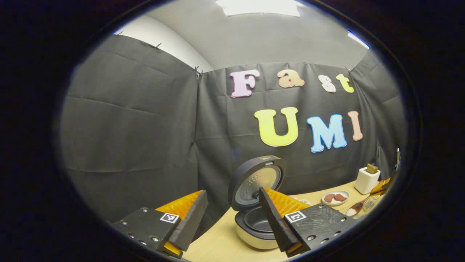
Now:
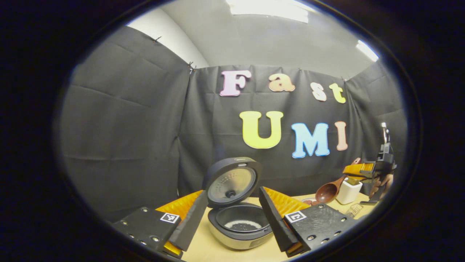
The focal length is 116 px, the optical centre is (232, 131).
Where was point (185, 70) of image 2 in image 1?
[192, 75]
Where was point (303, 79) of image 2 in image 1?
[310, 72]
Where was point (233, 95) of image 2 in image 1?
[244, 95]
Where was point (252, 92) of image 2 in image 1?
[263, 90]
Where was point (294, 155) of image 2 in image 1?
[313, 149]
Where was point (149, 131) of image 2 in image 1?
[165, 139]
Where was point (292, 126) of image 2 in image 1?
[308, 120]
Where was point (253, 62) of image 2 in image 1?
[259, 60]
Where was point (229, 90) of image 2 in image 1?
[240, 91]
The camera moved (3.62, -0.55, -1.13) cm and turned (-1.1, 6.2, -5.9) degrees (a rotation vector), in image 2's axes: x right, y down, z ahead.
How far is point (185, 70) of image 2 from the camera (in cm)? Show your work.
Same point in image 1: (192, 75)
Lens distortion: too large to triangulate
Estimated depth ≈ 105.8 cm
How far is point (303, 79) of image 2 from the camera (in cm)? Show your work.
Same point in image 1: (310, 72)
Lens distortion: too large to triangulate
Estimated depth ≈ 95.6 cm
